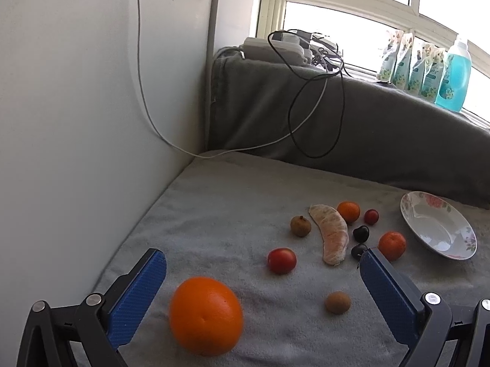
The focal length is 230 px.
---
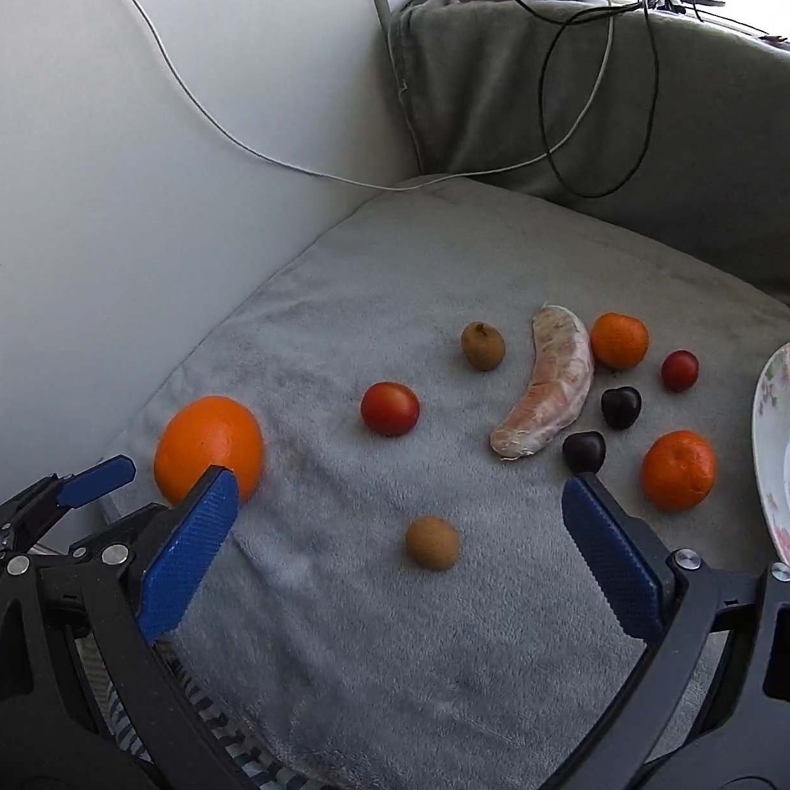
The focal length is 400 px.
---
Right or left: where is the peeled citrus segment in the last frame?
right
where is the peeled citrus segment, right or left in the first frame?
right
